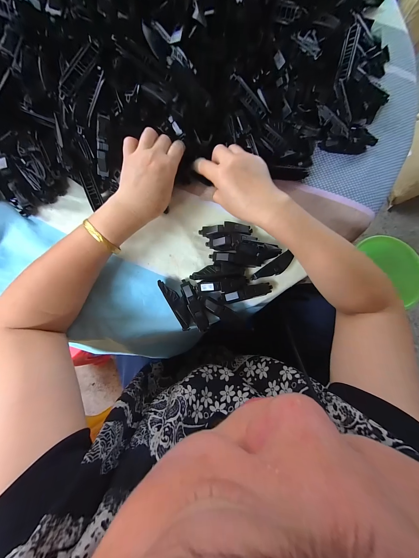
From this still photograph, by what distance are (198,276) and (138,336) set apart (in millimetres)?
124

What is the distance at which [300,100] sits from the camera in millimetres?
328

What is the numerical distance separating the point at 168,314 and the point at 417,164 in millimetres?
1601

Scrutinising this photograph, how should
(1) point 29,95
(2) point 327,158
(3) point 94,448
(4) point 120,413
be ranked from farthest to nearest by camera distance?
1. (2) point 327,158
2. (1) point 29,95
3. (4) point 120,413
4. (3) point 94,448

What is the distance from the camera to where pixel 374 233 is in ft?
4.272

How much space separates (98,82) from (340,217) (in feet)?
1.279

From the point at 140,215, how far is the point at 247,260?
157mm

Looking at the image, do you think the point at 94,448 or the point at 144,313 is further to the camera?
the point at 144,313

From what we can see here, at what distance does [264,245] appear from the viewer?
30.2 centimetres

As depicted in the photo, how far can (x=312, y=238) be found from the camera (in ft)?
0.835

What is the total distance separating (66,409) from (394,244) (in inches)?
47.72

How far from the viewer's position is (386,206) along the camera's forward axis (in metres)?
1.281

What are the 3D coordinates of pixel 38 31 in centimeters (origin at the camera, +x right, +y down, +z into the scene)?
(-21.4, -31.0, 25.6)

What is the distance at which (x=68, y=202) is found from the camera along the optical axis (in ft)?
1.051

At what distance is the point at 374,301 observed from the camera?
0.253 meters

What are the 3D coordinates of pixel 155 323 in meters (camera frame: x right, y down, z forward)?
(-0.079, 0.066, 0.302)

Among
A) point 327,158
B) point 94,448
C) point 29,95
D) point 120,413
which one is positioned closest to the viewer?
point 94,448

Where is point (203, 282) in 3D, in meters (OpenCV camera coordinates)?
(-0.009, 0.005, 0.302)

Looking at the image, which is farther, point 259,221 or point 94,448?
point 259,221

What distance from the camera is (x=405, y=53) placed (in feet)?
1.403

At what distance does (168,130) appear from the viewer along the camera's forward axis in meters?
0.296

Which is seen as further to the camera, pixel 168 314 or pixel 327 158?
pixel 327 158

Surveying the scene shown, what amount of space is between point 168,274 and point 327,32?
433mm
